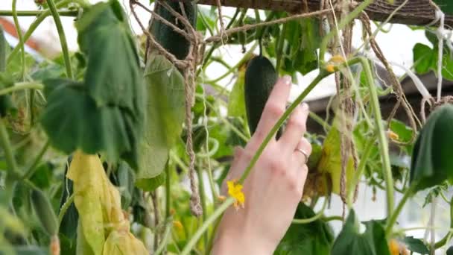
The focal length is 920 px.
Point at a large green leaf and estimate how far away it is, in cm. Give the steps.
Location: (162, 115)
Endpoints: (154, 176), (168, 60)
Span in the image = sqrt((168 - 154)**2 + (176 - 60)**2) = 117 px
True span ~ 12.5 cm
Distance from the camera = focal length * true span / span in the image = 920 * 12.5 / 117 = 98.3 cm
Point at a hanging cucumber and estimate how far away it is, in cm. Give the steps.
Location: (258, 89)
Endpoints: (252, 133), (261, 55)
Span in the image = sqrt((261 - 252)**2 + (133 - 55)**2) = 79 px
True span ~ 9.7 cm
Distance from the camera = focal length * true span / span in the image = 920 * 9.7 / 79 = 113.0 cm
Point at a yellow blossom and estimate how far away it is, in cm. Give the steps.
Location: (236, 193)
Endpoints: (231, 180), (242, 207)
Span in the image = sqrt((242 - 231)**2 + (207 - 180)**2) = 29 px
True span ~ 2.9 cm
Distance from the camera = focal length * true span / span in the image = 920 * 2.9 / 29 = 92.0 cm
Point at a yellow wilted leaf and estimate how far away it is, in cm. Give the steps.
Location: (334, 159)
Endpoints: (335, 117), (337, 193)
Span in the image = sqrt((337 - 335)**2 + (193 - 117)**2) = 76 px
True span ~ 10.4 cm
Distance from the camera = focal length * true span / span in the image = 920 * 10.4 / 76 = 125.9 cm
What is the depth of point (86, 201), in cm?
93.9
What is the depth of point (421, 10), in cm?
105.0
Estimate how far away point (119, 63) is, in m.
0.71
